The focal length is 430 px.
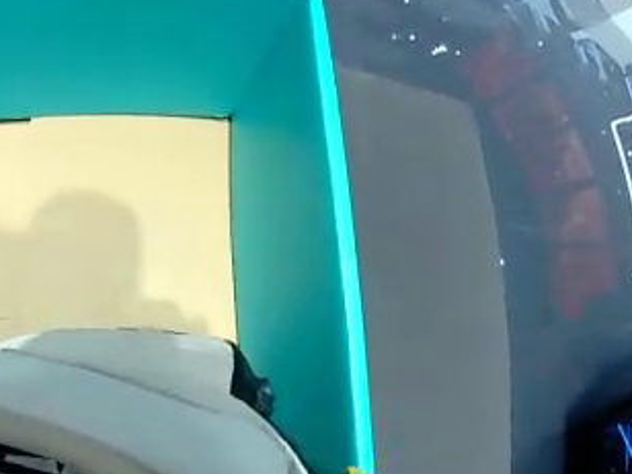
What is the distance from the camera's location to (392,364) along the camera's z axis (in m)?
0.336

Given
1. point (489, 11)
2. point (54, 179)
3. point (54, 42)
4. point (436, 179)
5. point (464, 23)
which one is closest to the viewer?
point (54, 42)

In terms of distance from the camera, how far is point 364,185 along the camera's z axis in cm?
36.6

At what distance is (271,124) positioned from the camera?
0.766 ft

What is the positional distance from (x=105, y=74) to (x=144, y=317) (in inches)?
5.99

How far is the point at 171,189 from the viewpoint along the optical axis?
11.00 inches

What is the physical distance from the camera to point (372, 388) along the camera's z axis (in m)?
0.322

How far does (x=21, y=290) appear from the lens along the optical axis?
0.720 ft

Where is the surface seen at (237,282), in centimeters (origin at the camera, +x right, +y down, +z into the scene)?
(-5.1, 2.9, 27.8)

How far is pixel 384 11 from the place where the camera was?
0.446 m

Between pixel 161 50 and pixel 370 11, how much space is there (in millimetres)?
293

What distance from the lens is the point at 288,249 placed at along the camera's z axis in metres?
0.209

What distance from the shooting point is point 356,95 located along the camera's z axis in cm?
38.9

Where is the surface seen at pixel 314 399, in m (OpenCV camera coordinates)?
(0.000, 0.070, 0.181)

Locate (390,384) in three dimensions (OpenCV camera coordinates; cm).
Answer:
(6.0, 11.7, 33.0)

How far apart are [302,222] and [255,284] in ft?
0.225

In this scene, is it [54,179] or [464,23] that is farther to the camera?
[464,23]

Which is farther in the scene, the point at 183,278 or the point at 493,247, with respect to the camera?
the point at 493,247

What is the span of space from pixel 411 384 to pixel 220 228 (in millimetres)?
198

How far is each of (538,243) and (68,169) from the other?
1.584ft

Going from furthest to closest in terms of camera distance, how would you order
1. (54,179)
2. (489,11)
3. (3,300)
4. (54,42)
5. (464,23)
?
(489,11) > (464,23) > (54,179) > (3,300) > (54,42)

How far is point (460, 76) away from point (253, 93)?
1.035ft

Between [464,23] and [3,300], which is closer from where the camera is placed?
[3,300]
